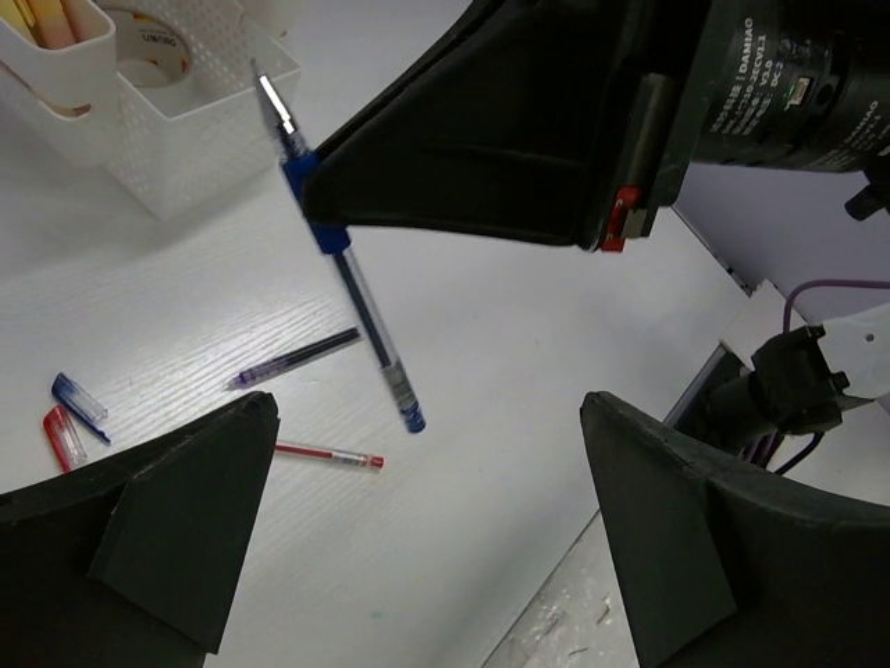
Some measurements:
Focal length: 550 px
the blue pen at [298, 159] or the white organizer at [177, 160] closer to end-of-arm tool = the blue pen
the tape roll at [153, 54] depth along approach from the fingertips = 14.6 inches
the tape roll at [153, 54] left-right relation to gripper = left
